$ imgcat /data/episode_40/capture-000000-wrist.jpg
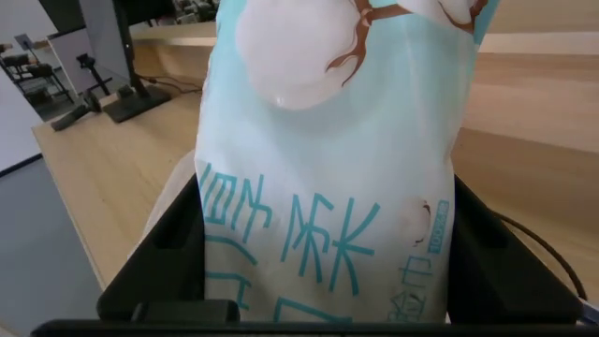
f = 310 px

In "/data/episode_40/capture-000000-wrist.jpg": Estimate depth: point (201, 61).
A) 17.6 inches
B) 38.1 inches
B) 38.1 inches
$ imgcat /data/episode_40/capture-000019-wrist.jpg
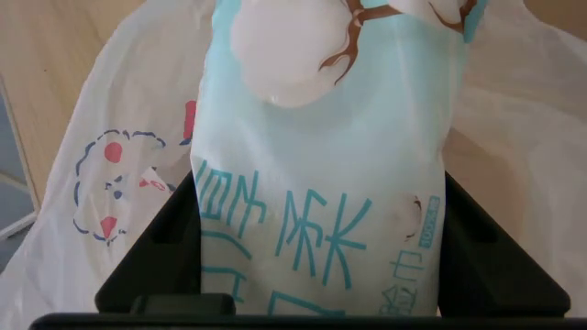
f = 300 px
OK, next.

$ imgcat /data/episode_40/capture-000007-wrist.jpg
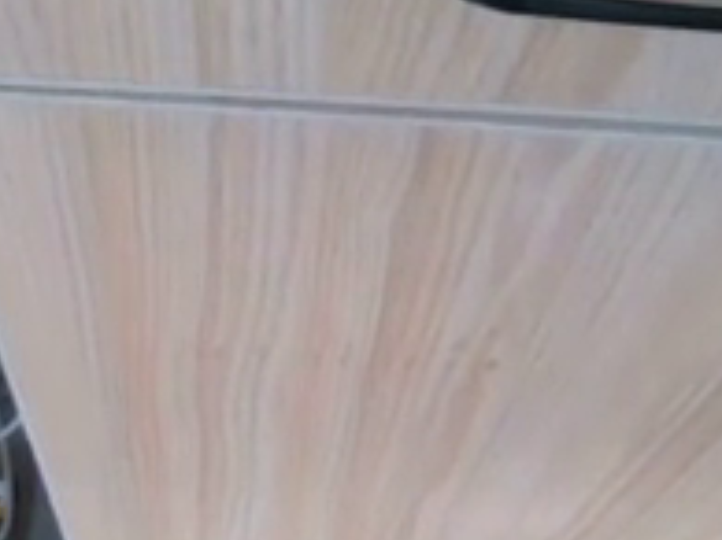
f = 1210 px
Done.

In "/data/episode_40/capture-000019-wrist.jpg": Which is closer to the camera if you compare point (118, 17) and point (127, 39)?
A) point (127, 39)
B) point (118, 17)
A) point (127, 39)
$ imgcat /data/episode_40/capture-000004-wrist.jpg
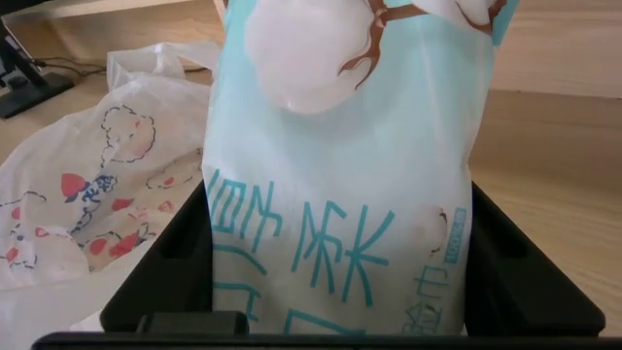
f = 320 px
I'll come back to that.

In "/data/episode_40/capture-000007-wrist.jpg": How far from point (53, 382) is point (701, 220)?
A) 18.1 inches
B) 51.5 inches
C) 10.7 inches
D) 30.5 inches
C) 10.7 inches
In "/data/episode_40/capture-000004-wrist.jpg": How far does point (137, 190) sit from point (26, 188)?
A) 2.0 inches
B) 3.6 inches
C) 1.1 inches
B) 3.6 inches
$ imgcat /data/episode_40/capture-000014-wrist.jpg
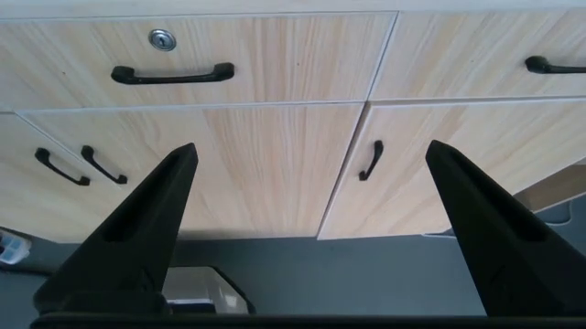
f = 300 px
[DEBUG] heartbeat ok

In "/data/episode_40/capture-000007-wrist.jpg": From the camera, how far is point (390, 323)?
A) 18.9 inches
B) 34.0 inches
A) 18.9 inches
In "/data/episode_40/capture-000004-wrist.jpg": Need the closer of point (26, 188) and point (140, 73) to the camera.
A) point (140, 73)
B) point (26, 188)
B) point (26, 188)
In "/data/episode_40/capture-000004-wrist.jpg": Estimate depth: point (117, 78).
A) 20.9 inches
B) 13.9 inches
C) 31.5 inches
B) 13.9 inches
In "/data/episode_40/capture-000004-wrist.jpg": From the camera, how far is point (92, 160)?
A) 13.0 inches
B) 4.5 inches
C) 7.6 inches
A) 13.0 inches
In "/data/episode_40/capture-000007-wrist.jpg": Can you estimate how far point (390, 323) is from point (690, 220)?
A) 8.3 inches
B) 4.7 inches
B) 4.7 inches
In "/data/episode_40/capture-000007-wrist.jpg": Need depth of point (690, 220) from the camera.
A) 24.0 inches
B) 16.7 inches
B) 16.7 inches
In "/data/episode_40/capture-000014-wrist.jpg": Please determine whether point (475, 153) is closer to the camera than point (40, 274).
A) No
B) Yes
B) Yes
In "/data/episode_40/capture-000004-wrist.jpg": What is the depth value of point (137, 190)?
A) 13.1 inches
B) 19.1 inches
A) 13.1 inches
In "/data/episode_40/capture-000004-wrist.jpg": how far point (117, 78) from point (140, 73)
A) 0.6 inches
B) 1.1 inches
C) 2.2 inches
B) 1.1 inches
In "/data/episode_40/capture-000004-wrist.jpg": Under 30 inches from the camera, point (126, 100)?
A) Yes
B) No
A) Yes
